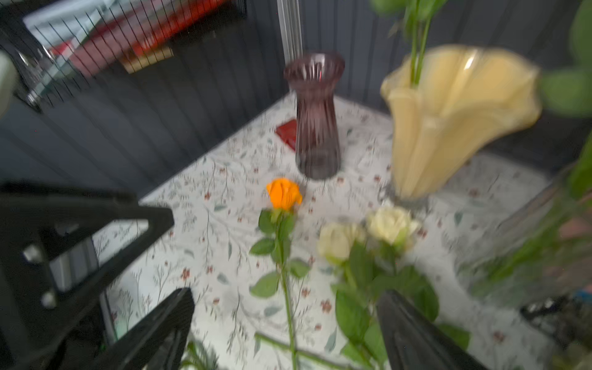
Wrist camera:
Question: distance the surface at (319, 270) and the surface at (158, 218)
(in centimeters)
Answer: 27.8 cm

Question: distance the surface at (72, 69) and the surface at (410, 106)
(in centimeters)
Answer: 43.6 cm

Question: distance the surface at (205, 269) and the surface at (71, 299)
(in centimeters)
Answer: 29.9 cm

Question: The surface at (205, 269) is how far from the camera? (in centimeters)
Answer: 37.8 cm

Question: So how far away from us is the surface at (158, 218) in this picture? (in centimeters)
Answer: 13.3 cm

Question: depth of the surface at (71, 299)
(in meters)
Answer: 0.099 m

